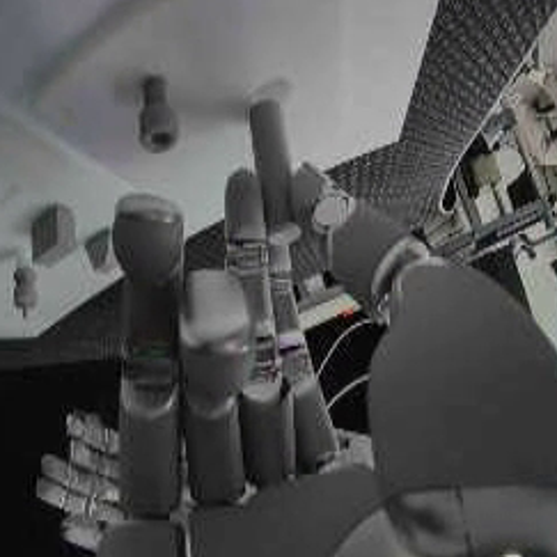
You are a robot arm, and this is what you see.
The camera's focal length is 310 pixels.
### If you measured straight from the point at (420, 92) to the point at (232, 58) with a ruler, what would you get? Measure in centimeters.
13.1

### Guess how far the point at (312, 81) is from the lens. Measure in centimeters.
13.6

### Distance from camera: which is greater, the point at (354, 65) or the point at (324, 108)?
point at (324, 108)

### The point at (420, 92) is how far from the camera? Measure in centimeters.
17.4

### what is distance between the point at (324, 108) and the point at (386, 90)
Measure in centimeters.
3.9

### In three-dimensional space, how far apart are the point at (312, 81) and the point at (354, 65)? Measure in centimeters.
2.1

